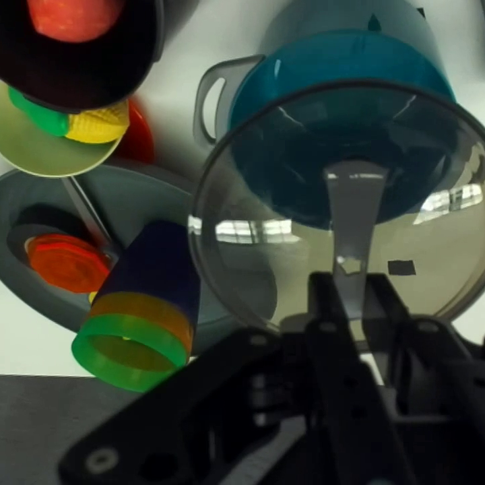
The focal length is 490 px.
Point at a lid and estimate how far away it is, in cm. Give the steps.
Position in the image: (364, 164)
Edges: (343, 81), (355, 276)
Size in the image = √((355 − 343)² + (276 − 81)²) = 195 px
Actual size ≈ 6.2 cm
Distance from the camera = focal length × actual size / size in the image = 490 × 6.2 / 195 = 15.6 cm
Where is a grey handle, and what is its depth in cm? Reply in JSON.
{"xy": [233, 69], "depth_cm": 22.5}
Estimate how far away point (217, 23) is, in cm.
29.3
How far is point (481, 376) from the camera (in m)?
0.099
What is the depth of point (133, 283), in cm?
33.1
